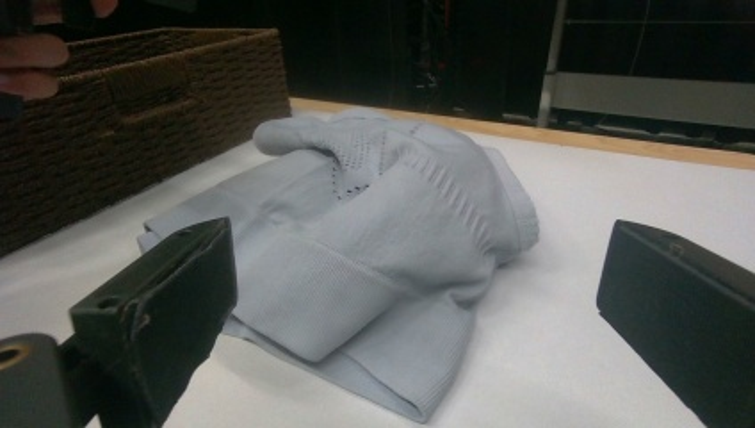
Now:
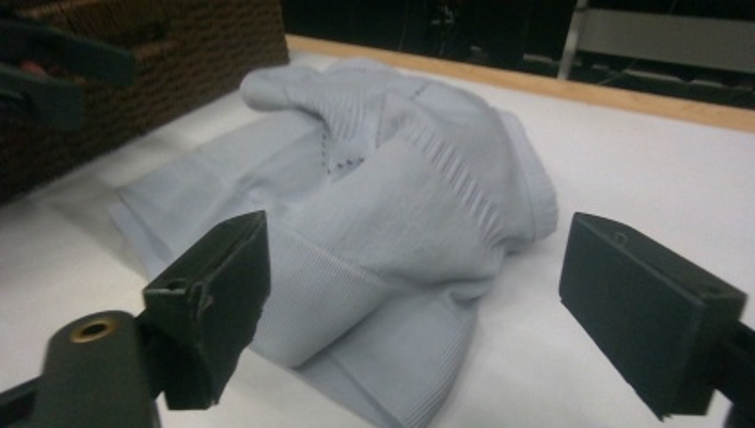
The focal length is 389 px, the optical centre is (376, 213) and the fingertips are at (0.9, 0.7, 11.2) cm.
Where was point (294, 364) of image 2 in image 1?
[314, 360]
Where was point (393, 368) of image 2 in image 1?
[403, 361]
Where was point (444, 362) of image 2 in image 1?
[448, 354]
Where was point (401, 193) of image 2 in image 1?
[404, 205]
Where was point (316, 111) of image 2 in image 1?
[326, 147]
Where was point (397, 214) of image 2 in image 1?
[402, 223]
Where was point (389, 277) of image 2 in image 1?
[397, 277]
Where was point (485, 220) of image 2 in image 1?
[476, 228]
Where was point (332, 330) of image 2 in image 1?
[348, 327]
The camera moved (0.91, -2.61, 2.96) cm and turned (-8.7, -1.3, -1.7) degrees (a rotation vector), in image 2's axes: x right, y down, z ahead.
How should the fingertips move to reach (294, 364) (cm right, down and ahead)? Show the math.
Match in image 1: (314, 360)
Lens distortion: small
With the camera's turn undone = (314, 360) rotated by (8.7, 1.3, 1.7) degrees = (322, 294)
Disparity in y = 294 − 364 = -70 px
Pixels from centre = 294 − 213 = 81 px
Depth = (focal length × move down − pixels from centre × move ahead) / disparity = (389 × (-2.61) − 81 × 2.96) / (-70) = (-1015.29 − 239.76) / (-70) = -1255.05 / (-70) = 17.9 cm
Right of the camera = (x − centre x) × depth / focal length = (294 − 376) × 17.9 / 389 = -3.8 cm
Down from the camera = (y − centre y) × depth / focal length = (364 − 213) × 17.9 / 389 = 6.9 cm
Offset = (right, down, depth) − fingertips = (-3.8, 6.9, 17.9) − (0.9, 0.7, 11.2) = (-4.7, 6.2, 6.7) cm
Is that point where the fingertips would close? no
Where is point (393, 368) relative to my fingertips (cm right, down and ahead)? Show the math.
Match in image 1: (403, 361)
Lens distortion: small
With the camera's turn undone = (403, 361) rotated by (8.7, 1.3, 1.7) degrees = (407, 298)
Disparity in y = 298 − 368 = -70 px
Pixels from centre = 298 − 213 = 85 px
Depth = (focal length × move down − pixels from centre × move ahead) / disparity = (389 × (-2.61) − 85 × 2.96) / (-70) = (-1015.29 − 251.6) / (-70) = -1266.89 / (-70) = 18.1 cm
Right of the camera = (x − centre x) × depth / focal length = (393 − 376) × 18.1 / 389 = 0.8 cm
Down from the camera = (y − centre y) × depth / focal length = (368 − 213) × 18.1 / 389 = 7.2 cm
Offset = (right, down, depth) − fingertips = (0.8, 7.2, 18.1) − (0.9, 0.7, 11.2) = (-0.1, 6.5, 6.9) cm
Is that point where the fingertips would close? no
